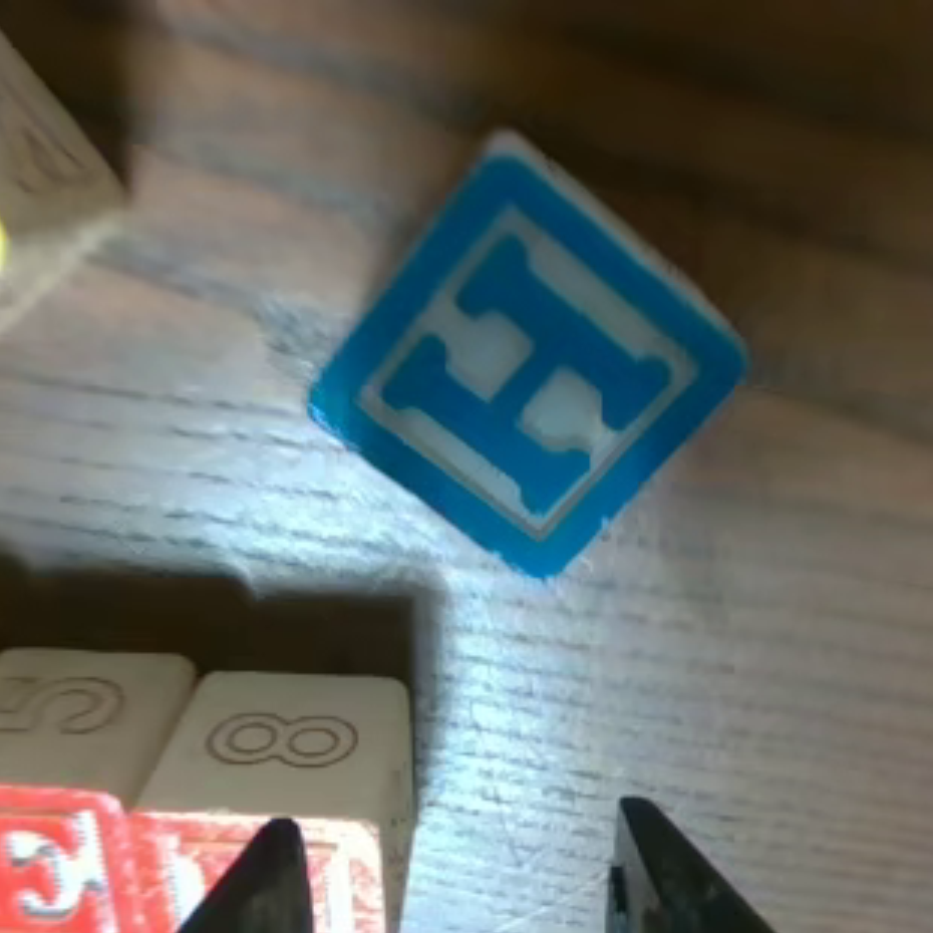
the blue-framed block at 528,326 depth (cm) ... 8.7
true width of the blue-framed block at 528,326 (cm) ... 2.9
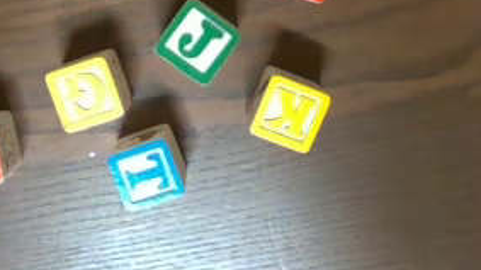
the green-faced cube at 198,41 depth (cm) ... 25.5
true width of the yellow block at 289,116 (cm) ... 3.1
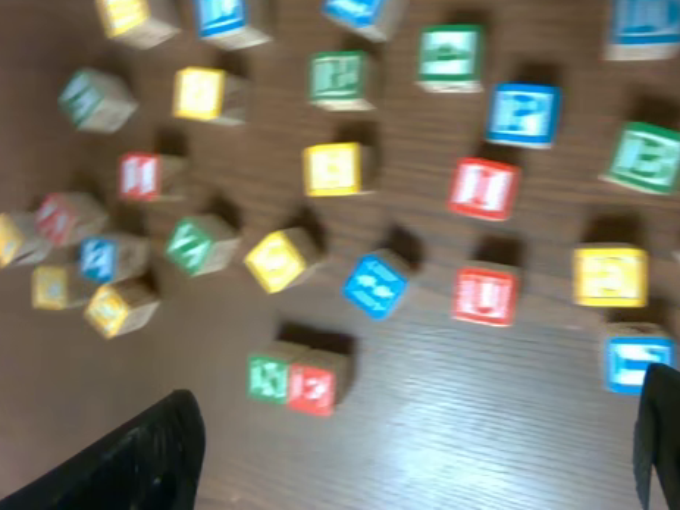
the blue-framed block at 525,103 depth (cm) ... 25.0
